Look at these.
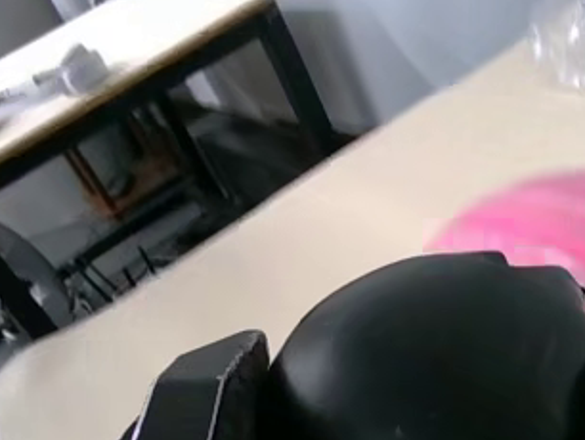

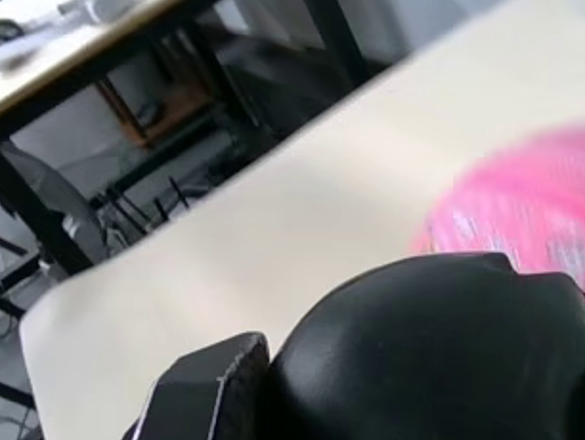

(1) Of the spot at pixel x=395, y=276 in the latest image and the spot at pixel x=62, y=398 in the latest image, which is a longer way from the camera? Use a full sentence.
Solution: Between the spot at pixel x=395, y=276 in the latest image and the spot at pixel x=62, y=398 in the latest image, the one lying at greater depth is the spot at pixel x=62, y=398 in the latest image.
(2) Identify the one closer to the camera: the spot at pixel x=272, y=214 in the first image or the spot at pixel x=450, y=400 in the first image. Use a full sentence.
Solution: Between the spot at pixel x=272, y=214 in the first image and the spot at pixel x=450, y=400 in the first image, the one more in the foreground is the spot at pixel x=450, y=400 in the first image.
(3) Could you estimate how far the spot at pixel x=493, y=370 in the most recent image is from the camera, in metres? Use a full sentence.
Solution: The estimated depth of the spot at pixel x=493, y=370 in the most recent image from the camera is 0.077 m.
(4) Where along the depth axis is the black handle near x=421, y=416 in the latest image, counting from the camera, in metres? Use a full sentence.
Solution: The black handle near x=421, y=416 in the latest image is at a depth of 0.075 m.
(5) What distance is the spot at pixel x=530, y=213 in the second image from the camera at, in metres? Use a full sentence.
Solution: The camera is separated from the spot at pixel x=530, y=213 in the second image by 0.274 m.
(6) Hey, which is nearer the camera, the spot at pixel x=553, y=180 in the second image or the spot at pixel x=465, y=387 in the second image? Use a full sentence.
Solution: Depth-wise, of the spot at pixel x=553, y=180 in the second image and the spot at pixel x=465, y=387 in the second image, the nearer is the spot at pixel x=465, y=387 in the second image.
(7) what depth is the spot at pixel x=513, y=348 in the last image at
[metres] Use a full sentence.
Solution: The distance from the camera to the spot at pixel x=513, y=348 in the last image is 0.079 m.
